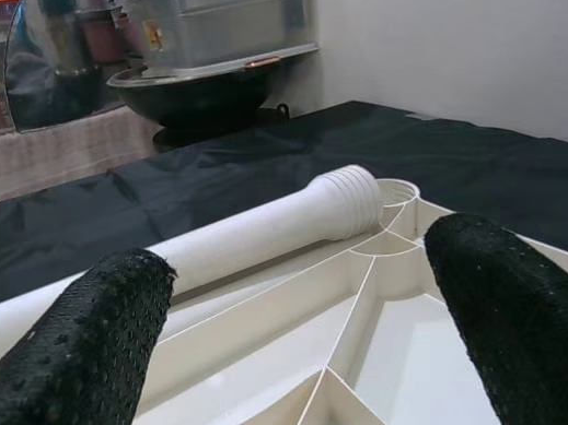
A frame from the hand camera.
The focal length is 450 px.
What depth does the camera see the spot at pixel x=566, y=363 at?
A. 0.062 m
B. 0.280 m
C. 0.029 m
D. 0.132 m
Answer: A
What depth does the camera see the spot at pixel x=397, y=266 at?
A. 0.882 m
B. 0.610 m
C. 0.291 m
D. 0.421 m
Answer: C
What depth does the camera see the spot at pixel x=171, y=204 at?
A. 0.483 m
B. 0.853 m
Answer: A
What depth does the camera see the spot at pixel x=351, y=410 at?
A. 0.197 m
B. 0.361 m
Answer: A
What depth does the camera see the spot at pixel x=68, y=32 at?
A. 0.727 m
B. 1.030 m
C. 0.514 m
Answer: B
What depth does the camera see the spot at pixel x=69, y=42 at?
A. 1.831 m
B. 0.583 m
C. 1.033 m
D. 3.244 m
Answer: C
